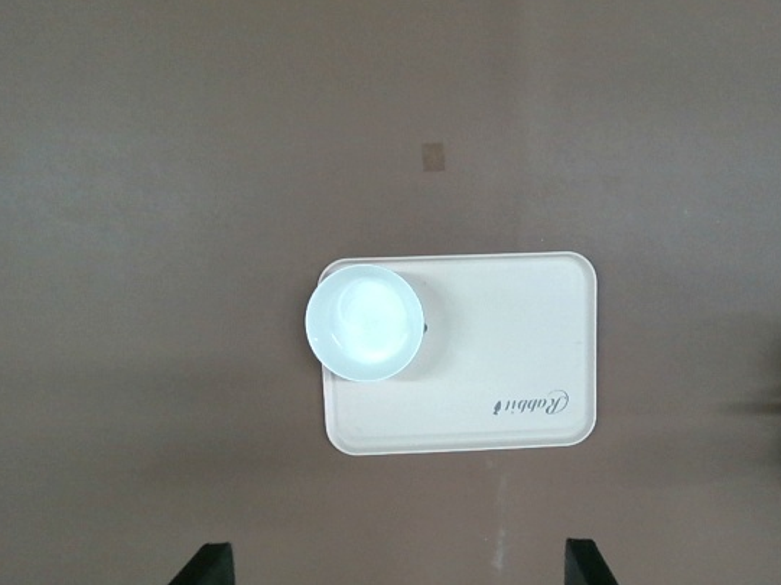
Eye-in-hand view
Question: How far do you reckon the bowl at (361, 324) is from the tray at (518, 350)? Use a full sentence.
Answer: The bowl at (361, 324) and the tray at (518, 350) are 17.7 cm apart.

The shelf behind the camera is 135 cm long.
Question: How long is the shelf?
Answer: The shelf is 135 cm long.

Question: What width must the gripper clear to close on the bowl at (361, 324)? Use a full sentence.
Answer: The bowl at (361, 324) is roughly 12.0 cm across.

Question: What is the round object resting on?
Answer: Tray

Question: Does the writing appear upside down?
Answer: Yes, the writing appears upside down.

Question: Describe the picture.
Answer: A white bowl sits on the left side of a pale rectangular tray on a brown surface, with two dark gripper tips at the bottom edge.

